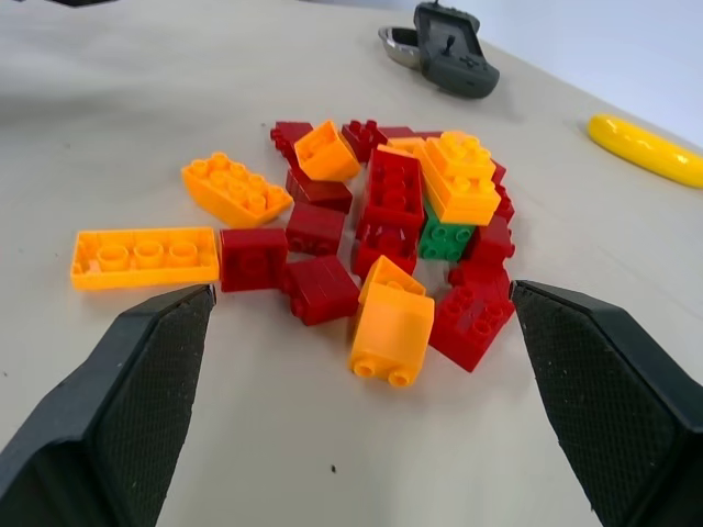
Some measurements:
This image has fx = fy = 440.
What distance is the green block at x=446, y=238 from the camera at? Answer: 248 mm
What distance is point x=550, y=366 from the camera at? Answer: 86 mm
What distance is point x=149, y=227 from the camera at? Answer: 227 mm
What distance is the stacked orange brick at x=461, y=181 from the camera at? Answer: 229 mm
